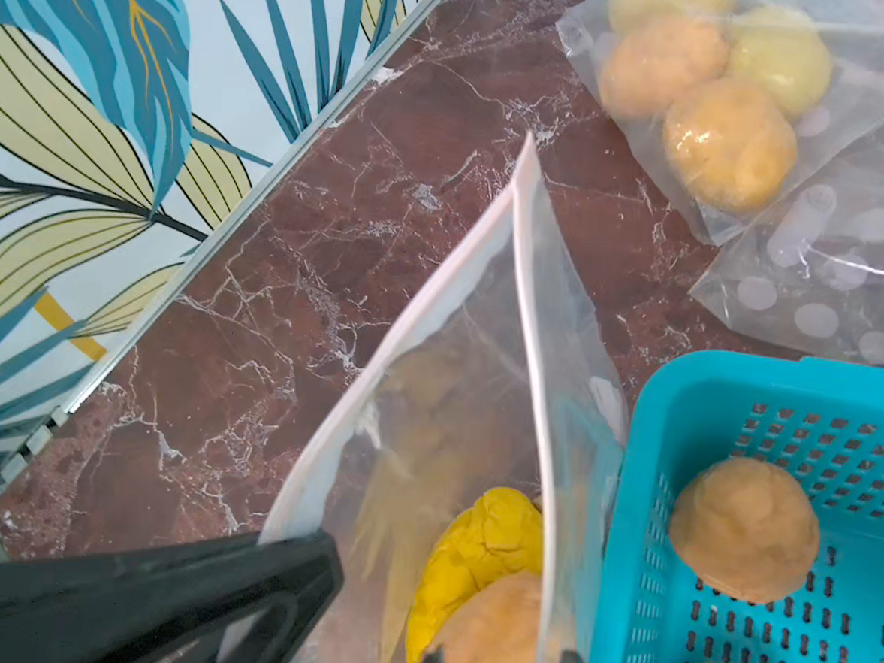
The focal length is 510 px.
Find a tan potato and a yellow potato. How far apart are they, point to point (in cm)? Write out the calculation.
Tan potato: at (743, 519), depth ~ 22.0 cm
Yellow potato: at (728, 137), depth ~ 31.7 cm
Gap in the image plane ~ 20.3 cm
Depth gap = 31.7 - 22.0 = 9.7 cm
Total distance = sqrt(gap in the image plane**2 + depth gap**2) = sqrt(20.3**2 + 9.7**2) = 22.5 cm
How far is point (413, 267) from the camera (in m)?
0.405
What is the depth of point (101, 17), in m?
0.381
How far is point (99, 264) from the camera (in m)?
0.466
